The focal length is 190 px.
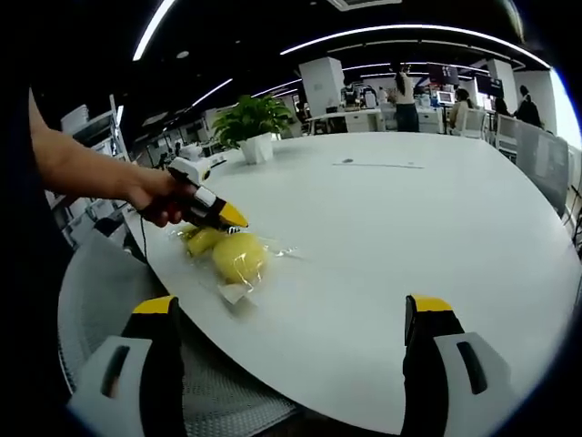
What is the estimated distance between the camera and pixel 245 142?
2.603 ft

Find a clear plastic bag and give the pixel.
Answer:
(244,286)

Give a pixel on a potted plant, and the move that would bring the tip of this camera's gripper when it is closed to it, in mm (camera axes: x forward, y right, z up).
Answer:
(253,123), offset (618, -178, 448)

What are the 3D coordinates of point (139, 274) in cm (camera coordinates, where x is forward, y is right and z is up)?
(29.9, -32.7, -12.8)

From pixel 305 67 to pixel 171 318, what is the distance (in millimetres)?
6028

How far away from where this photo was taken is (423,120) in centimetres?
211.1

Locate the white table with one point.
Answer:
[408, 227]

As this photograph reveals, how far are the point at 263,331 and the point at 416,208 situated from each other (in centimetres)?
31.5

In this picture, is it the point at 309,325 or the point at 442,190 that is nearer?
the point at 309,325

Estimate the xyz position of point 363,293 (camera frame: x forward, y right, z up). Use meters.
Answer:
(0.195, 0.081, -0.090)

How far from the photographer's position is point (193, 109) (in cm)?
516.2

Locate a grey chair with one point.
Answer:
[100, 292]

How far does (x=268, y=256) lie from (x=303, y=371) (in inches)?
7.33

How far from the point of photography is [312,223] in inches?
13.52

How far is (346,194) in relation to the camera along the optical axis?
1.328 feet

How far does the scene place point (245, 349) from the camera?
0.165 metres

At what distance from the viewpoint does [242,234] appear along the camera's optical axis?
0.284 metres

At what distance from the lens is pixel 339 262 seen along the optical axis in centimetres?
24.6

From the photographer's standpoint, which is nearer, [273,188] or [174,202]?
[174,202]

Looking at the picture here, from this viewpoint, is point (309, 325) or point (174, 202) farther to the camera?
point (174, 202)

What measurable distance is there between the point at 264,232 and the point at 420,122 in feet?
9.857
